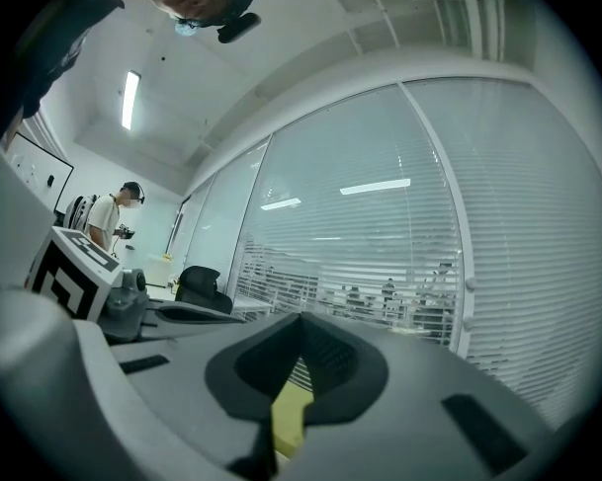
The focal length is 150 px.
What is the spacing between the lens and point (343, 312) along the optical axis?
18.35 inches

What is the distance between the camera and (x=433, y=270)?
343mm

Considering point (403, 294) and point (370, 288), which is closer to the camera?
point (403, 294)

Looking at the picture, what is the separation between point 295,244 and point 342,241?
21.8cm

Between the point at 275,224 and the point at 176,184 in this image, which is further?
the point at 176,184

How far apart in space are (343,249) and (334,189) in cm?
27.4

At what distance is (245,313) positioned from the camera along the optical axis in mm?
724

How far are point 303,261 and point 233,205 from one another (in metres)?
0.808

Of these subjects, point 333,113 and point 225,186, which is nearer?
point 333,113

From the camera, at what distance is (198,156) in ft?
8.965

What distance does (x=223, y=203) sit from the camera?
1228 mm

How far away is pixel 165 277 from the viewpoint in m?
1.117

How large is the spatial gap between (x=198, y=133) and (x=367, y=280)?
350.3 centimetres

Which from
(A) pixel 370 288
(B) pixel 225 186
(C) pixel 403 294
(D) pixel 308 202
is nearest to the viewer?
(C) pixel 403 294

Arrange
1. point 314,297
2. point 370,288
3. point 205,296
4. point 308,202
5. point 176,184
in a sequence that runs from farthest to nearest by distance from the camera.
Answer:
point 176,184 → point 205,296 → point 308,202 → point 314,297 → point 370,288

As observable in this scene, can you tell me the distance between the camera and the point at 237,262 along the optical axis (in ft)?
2.813

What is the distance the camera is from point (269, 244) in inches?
29.61

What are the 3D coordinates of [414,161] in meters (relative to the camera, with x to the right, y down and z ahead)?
(0.433, -0.301, 0.446)

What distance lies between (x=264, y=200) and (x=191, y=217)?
5.312ft

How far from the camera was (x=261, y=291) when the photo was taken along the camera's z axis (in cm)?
69.9

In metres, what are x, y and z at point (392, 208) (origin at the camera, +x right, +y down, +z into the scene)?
(0.317, -0.109, 0.460)

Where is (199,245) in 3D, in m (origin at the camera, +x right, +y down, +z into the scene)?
(-0.994, 0.050, 1.294)

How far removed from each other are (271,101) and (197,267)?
2.339 m
